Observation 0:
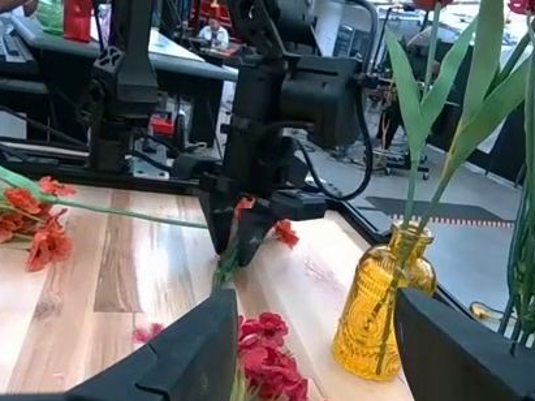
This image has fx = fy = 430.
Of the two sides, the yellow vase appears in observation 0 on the right.
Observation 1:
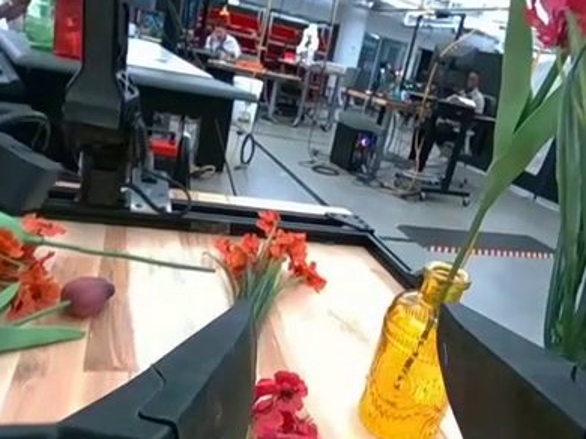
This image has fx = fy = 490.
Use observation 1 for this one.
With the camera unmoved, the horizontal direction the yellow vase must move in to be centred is left.
